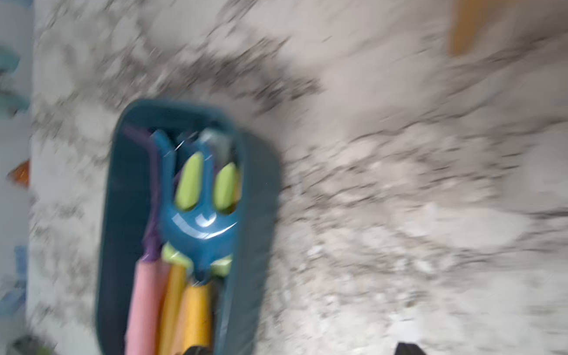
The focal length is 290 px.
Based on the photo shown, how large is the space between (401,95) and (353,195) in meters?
0.073

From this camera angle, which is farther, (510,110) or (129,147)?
(129,147)

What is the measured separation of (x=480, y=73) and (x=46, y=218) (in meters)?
0.598

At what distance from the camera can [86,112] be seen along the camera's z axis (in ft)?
1.387

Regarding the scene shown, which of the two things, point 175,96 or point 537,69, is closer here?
point 537,69

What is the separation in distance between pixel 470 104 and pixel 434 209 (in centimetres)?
6.5

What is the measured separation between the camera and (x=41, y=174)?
1.619ft

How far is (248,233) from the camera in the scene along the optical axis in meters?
0.204

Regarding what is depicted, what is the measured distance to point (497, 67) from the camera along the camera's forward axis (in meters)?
0.177

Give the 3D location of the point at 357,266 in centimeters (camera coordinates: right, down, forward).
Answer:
(5.6, 6.4, 21.8)

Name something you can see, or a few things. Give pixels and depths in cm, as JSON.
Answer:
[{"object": "box", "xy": [254, 256], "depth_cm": 21.8}]

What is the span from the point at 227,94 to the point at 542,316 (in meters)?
0.284

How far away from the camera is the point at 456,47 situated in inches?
7.45

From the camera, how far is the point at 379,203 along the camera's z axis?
0.211m

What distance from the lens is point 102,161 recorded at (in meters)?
0.399

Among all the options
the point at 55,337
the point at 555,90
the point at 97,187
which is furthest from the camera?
the point at 55,337

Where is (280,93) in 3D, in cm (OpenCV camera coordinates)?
(-0.2, -6.7, 25.8)

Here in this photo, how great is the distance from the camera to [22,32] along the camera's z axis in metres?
0.576
